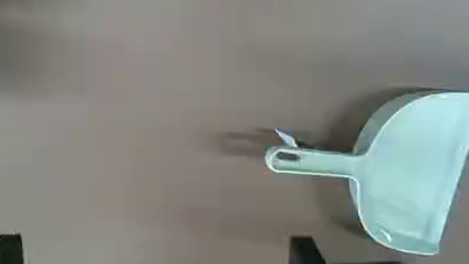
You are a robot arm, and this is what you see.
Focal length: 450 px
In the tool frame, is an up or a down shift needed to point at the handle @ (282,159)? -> Down.
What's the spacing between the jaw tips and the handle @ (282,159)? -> 423 millimeters.
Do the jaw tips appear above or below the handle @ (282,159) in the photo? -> Below.
